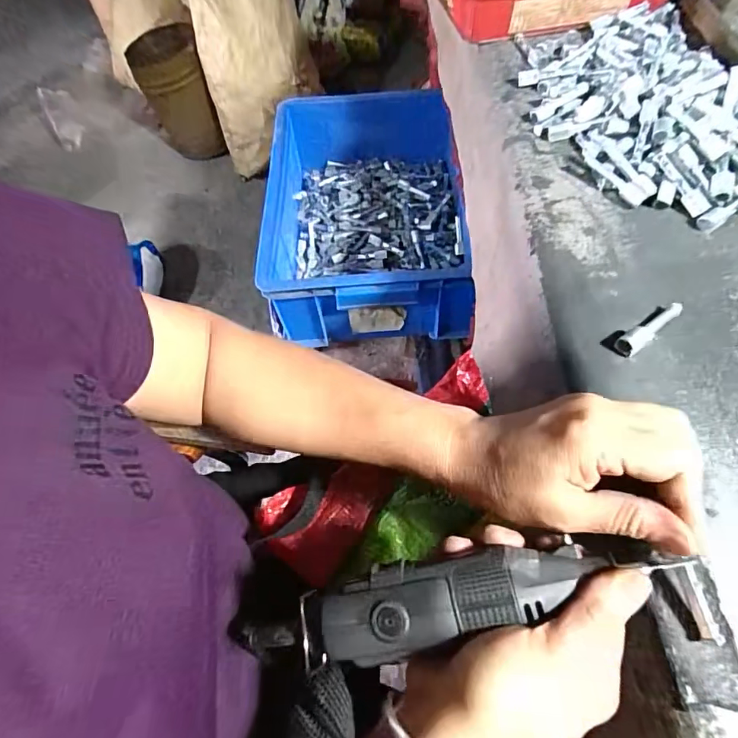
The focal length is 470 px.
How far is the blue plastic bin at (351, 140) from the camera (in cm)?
72.2
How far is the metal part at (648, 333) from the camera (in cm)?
31.8
